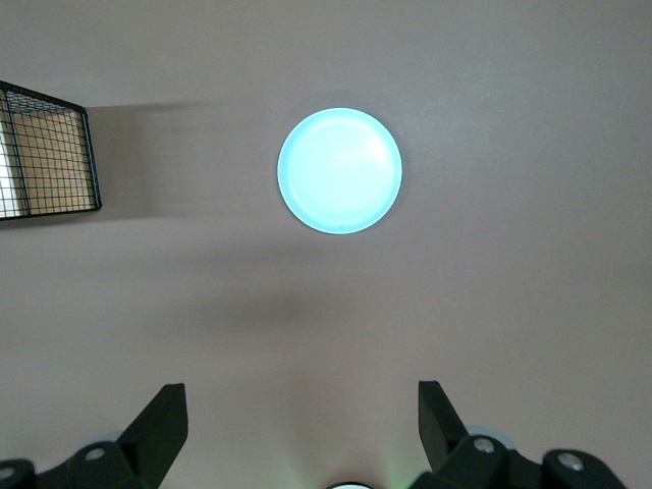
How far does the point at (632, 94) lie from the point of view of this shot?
22.2 inches

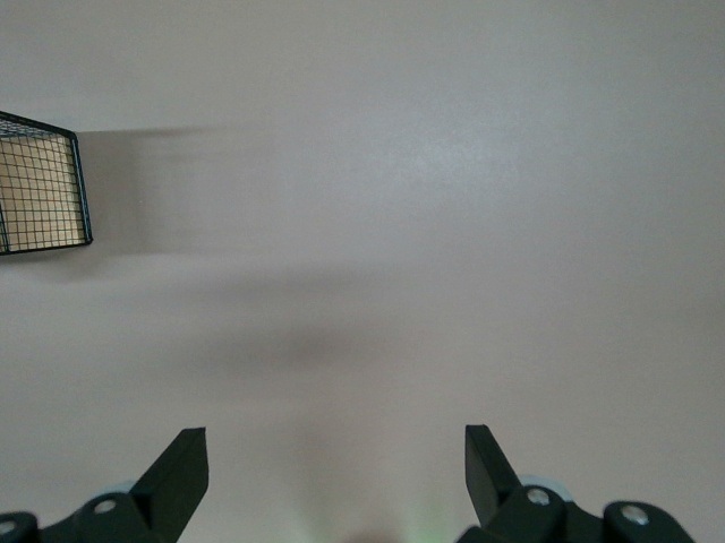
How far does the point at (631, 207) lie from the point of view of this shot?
23.6 inches

